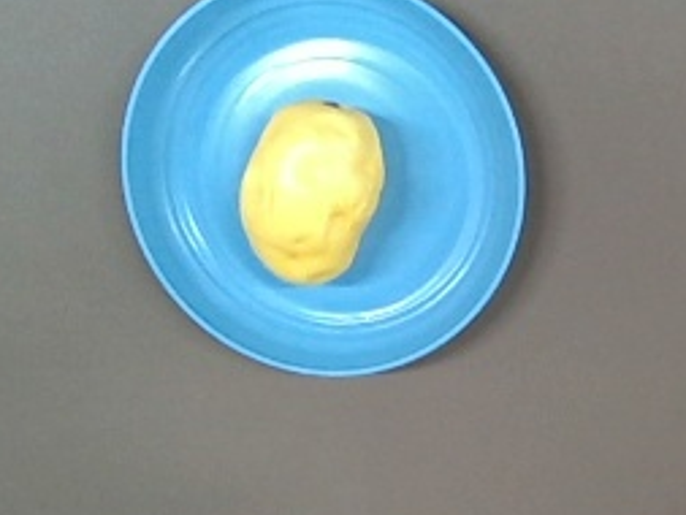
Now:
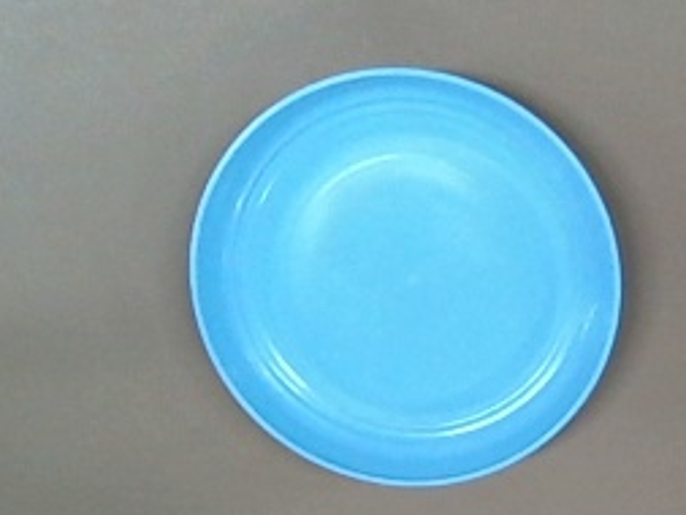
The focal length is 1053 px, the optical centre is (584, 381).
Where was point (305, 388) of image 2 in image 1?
[218, 269]
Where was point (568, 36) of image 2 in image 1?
out of view
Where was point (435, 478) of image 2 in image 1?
[329, 371]
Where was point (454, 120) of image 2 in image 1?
[389, 30]
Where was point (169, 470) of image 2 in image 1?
[80, 334]
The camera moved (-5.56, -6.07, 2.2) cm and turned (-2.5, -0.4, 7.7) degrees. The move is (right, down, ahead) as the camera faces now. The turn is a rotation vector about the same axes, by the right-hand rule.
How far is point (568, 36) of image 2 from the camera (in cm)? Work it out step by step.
In image 1: out of view, so can't triangulate
Estimated depth ≈ 48.1 cm
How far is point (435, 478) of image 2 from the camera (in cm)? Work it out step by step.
In image 1: (329, 371)
Lens distortion: small
With the camera's turn undone = (329, 371) rotated by (2.5, 0.4, -7.7) degrees = (334, 359)
Shift in y = 359 - 478 = -119 px
Pixels from centre = 359 - 381 = -22 px
Depth = (focal length * move down - pixels from centre * move ahead) / shift = (1053 * (-6.07) - (-22) * 2.2) / (-119) = (-6391.71 - (-48.4)) / (-119) = -6343.31 / (-119) = 53.3 cm
